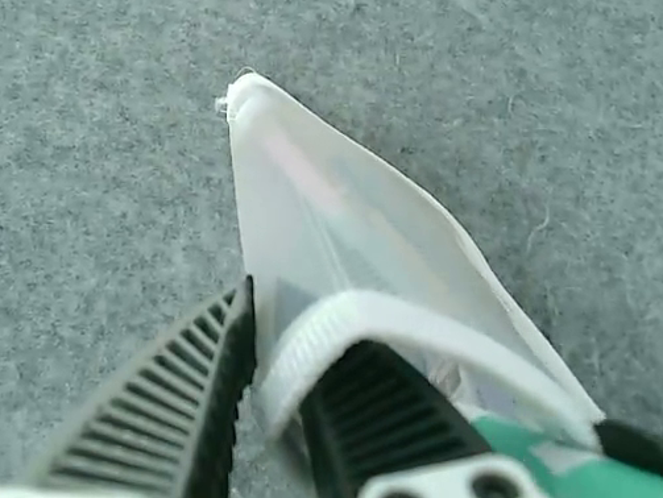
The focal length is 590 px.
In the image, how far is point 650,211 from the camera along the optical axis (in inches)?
12.39

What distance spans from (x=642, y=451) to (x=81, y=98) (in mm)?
272

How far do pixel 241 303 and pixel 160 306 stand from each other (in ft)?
0.49

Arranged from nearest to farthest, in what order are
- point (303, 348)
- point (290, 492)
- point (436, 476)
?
point (436, 476), point (303, 348), point (290, 492)

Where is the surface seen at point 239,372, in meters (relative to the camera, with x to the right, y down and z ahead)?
(-0.018, 0.024, 0.118)

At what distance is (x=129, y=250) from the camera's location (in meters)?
0.27

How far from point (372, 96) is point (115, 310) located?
0.17 meters

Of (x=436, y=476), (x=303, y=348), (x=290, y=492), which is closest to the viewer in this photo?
(x=436, y=476)

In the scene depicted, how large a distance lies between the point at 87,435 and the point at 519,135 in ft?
0.91

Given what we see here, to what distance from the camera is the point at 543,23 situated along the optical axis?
32.6 centimetres

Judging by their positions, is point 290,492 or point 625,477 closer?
point 625,477

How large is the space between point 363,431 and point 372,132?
0.742 ft

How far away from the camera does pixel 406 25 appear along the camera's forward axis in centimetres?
31.7

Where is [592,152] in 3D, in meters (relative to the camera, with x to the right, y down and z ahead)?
(0.140, -0.052, 0.320)

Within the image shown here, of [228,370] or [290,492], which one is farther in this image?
[290,492]

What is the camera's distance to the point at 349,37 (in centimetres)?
31.3

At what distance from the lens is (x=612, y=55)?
0.33 metres

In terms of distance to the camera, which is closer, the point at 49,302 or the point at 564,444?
the point at 564,444

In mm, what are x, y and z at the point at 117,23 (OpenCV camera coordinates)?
(-107, -114, 296)

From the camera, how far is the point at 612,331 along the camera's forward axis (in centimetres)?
29.7

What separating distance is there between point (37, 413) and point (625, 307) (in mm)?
277

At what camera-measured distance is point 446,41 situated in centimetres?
31.9

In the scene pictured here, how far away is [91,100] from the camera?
0.29 meters
